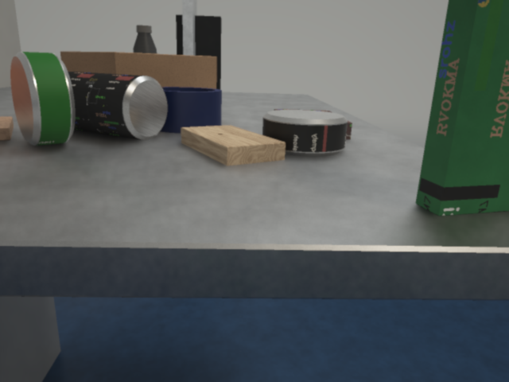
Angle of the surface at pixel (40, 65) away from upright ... 48 degrees
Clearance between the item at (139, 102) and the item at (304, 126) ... 4.4 inches
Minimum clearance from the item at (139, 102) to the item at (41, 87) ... 0.5 inches
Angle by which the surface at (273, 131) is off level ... 90 degrees
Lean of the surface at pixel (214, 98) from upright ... 0 degrees
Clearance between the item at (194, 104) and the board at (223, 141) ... 1.9 inches
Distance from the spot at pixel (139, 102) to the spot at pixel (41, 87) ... 3.6 inches
